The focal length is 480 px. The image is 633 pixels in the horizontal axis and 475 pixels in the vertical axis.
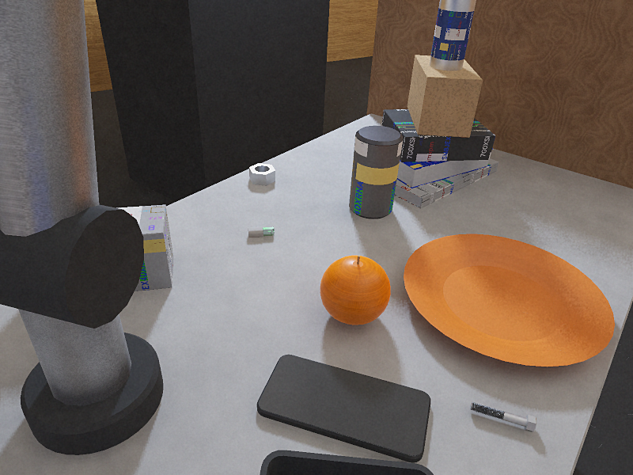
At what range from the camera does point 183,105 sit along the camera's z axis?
177.7 centimetres

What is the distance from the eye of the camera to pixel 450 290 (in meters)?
0.574

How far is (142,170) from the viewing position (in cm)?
216.4

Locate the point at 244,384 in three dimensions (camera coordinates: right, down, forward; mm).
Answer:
(-68, 138, 453)

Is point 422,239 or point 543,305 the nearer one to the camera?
point 543,305

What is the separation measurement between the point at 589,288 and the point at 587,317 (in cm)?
5.0

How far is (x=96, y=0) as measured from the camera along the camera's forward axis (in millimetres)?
1838

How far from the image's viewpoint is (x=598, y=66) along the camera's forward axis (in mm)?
788

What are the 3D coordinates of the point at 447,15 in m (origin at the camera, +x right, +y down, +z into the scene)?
(0.188, -0.318, 0.690)

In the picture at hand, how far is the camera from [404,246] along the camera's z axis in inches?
25.79

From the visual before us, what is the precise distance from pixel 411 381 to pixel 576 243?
0.375 metres

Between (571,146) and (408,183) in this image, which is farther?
(571,146)

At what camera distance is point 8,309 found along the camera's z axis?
1.711 ft

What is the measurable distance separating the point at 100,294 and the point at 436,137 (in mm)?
565

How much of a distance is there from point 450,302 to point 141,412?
13.67 inches

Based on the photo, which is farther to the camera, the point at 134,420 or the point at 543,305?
the point at 543,305

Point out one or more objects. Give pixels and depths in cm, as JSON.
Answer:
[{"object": "box", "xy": [443, 99], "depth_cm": 71.1}, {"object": "nut", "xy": [262, 174], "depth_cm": 77.3}, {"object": "bolt", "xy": [506, 416], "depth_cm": 42.4}, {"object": "plate", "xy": [509, 300], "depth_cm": 56.4}]

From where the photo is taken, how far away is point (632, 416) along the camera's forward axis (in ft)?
4.176
